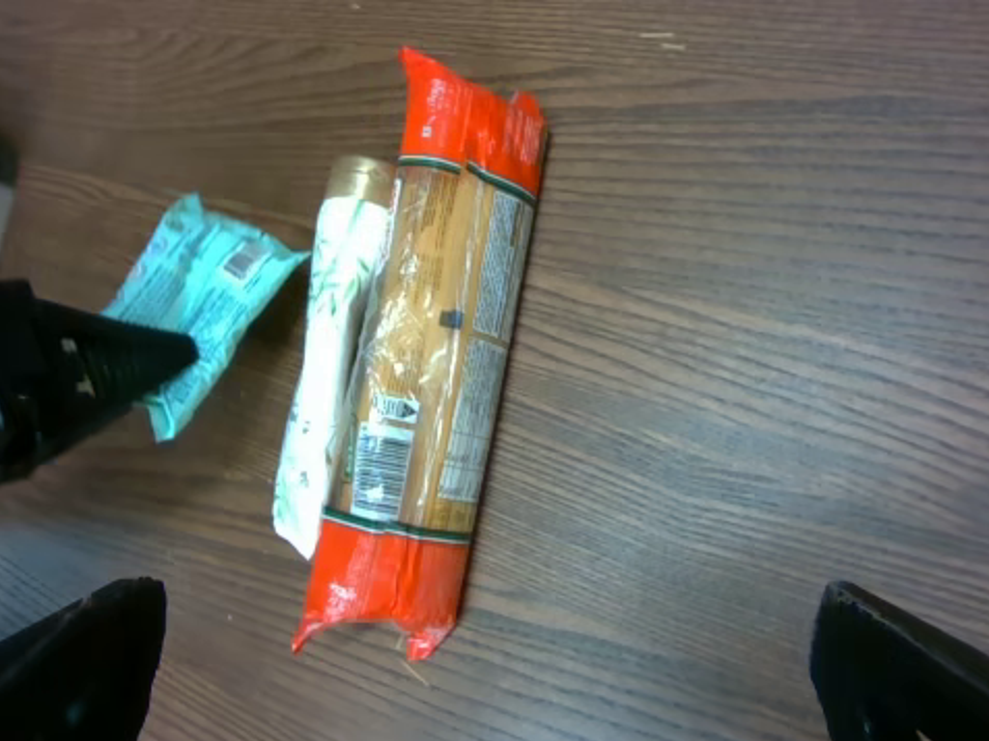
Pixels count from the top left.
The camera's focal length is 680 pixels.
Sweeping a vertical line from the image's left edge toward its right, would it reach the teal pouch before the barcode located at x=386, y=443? yes
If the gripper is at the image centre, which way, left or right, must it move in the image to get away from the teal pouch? right
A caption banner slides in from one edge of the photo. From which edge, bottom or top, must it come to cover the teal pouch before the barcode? top
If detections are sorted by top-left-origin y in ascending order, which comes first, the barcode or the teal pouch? the teal pouch
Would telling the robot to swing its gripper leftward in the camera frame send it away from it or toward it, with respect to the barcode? toward it
